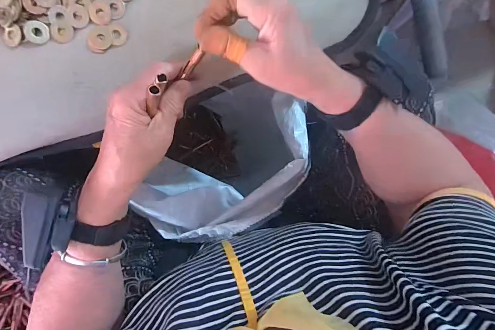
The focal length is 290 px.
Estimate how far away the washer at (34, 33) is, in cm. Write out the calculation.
Edges: (23, 32), (49, 32)
Real size ≈ 2.6 cm
Apparent size = 49 − 23 = 26 px
Depth = focal length × real size ÷ apparent size = 290 × 2.6 ÷ 26 = 29.0 cm
